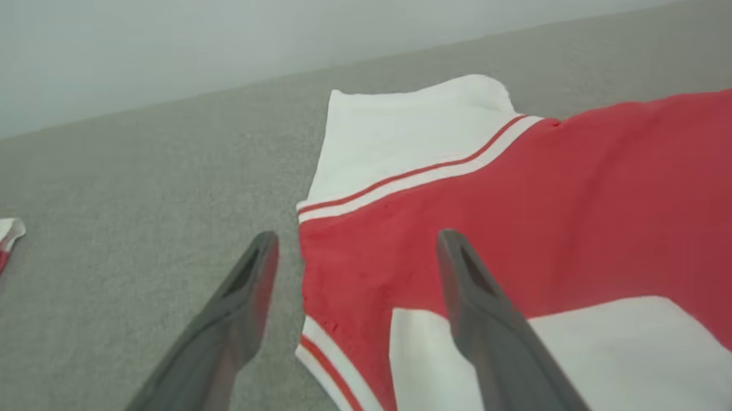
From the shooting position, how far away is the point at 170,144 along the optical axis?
0.877 feet

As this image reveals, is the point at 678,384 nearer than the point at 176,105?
Yes

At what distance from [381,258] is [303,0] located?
1.228 feet

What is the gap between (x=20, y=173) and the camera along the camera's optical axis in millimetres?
261

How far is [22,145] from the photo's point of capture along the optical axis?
0.948 ft

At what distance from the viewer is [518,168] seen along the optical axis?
0.230m

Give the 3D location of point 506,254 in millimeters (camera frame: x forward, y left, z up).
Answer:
(192, -68, -24)

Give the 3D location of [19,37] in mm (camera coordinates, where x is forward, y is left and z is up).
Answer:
(388, 350, 172)

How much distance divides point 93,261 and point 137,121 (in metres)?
0.135

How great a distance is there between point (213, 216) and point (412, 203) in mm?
109

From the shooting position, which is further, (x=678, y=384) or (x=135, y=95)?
(x=135, y=95)

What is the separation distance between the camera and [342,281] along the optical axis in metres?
0.184

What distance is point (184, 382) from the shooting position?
64 mm

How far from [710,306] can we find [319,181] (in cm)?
19.8

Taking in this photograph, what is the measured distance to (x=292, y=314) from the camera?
17.6cm

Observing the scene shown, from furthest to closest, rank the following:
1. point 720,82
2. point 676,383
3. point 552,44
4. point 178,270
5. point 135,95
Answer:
point 135,95, point 552,44, point 720,82, point 178,270, point 676,383

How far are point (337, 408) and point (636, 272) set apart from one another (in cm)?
15.0

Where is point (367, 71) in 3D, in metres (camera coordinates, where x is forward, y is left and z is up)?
(0.332, -0.001, 0.109)

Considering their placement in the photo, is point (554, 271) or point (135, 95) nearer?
point (554, 271)

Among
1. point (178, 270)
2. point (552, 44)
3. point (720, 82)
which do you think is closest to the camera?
point (178, 270)

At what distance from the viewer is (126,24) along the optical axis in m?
0.414

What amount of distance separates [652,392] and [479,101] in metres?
0.195

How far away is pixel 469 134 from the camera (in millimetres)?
253
